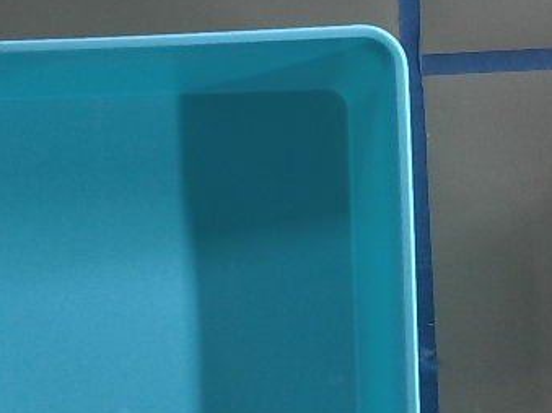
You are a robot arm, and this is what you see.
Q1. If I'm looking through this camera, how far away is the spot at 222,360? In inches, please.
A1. Around 14.1 inches.

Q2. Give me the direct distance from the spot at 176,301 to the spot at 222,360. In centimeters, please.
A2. Around 3.5 centimeters.

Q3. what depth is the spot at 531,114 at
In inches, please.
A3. Around 13.9 inches.

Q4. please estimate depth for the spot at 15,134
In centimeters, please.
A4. Around 35.4 centimeters.

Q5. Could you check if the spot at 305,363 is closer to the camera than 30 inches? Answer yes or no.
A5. Yes.

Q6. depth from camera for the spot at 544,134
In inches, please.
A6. Around 13.9 inches.

